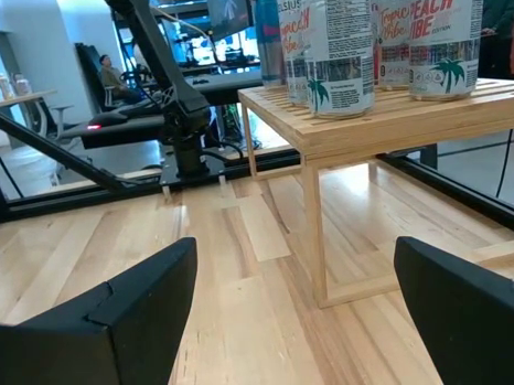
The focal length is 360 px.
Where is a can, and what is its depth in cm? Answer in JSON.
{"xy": [447, 8], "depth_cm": 28.4}
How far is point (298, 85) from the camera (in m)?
0.368
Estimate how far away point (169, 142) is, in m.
0.674
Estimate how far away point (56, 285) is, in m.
0.434
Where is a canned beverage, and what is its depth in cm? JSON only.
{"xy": [292, 30], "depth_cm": 34.7}
